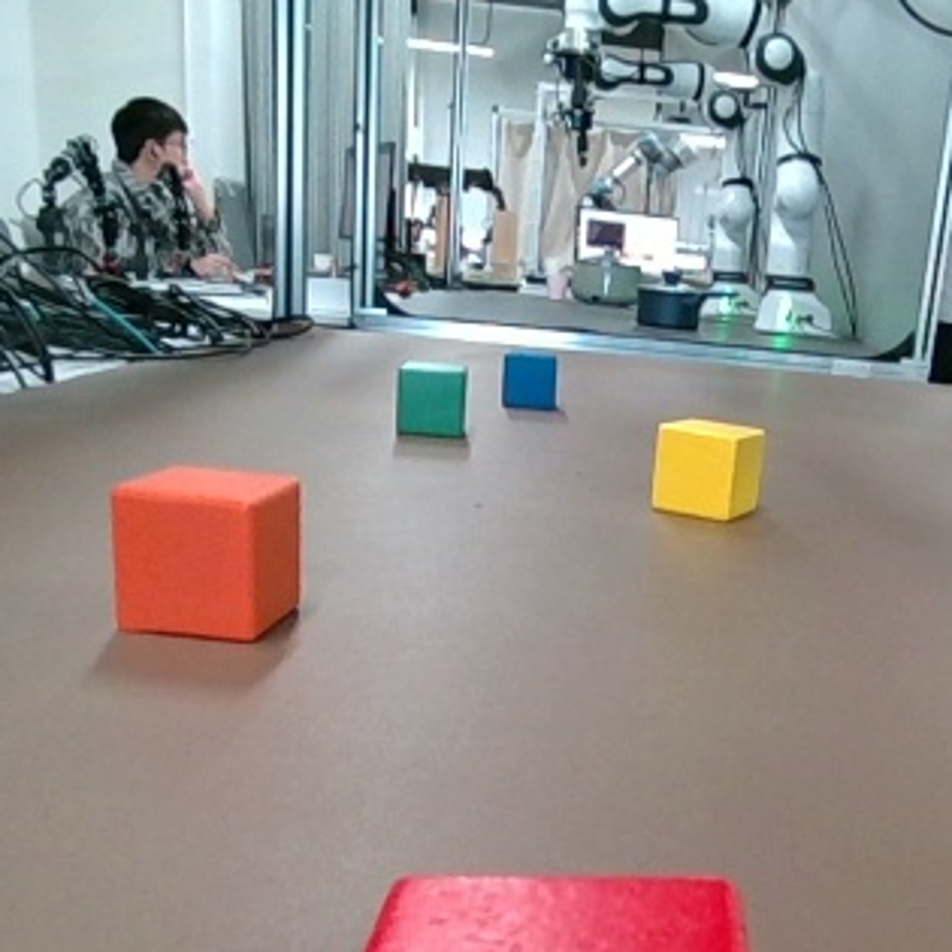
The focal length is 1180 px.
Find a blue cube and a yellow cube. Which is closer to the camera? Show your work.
Blue cube: pixel (527, 370), depth ≈ 109.6 cm
Yellow cube: pixel (708, 460), depth ≈ 66.2 cm
Depths: 66.2 < 109.6
Answer: yellow cube
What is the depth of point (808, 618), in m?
0.495
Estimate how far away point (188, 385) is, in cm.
102.6
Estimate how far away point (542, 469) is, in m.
0.784
